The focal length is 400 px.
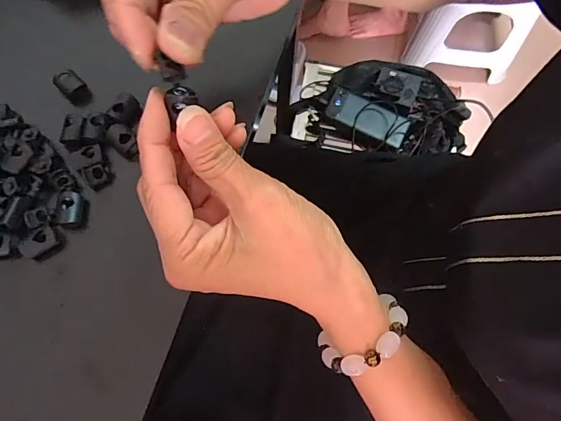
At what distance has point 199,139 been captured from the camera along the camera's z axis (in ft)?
0.61

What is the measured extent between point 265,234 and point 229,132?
0.06m

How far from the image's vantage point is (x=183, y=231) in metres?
0.18

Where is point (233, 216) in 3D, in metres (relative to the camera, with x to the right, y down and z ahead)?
(-0.023, 0.003, 0.193)

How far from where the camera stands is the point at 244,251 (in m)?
0.19

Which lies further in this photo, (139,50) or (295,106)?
(295,106)

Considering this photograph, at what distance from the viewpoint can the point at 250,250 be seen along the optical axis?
0.606ft

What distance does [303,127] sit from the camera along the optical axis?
76.6 centimetres

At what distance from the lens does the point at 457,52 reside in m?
1.05

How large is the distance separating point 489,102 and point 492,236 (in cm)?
110.2

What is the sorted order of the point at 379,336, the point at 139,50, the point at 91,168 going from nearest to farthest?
the point at 139,50 → the point at 379,336 → the point at 91,168

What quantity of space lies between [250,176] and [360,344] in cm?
10.2

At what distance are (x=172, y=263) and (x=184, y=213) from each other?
0.02 metres

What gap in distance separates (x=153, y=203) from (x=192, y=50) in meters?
0.07

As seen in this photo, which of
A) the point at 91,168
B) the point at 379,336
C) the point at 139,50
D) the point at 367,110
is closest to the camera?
the point at 139,50

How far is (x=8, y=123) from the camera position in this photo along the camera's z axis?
25.4cm

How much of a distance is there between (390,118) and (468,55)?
501 mm

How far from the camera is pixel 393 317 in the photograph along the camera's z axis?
0.22m

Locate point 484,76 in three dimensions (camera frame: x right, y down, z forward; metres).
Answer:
(0.560, -0.367, 1.109)

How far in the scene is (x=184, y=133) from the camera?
7.23 inches

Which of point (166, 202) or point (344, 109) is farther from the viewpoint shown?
point (344, 109)

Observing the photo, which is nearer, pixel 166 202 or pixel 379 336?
pixel 166 202

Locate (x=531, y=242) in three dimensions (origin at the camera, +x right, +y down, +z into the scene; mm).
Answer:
(131, 17, 211)
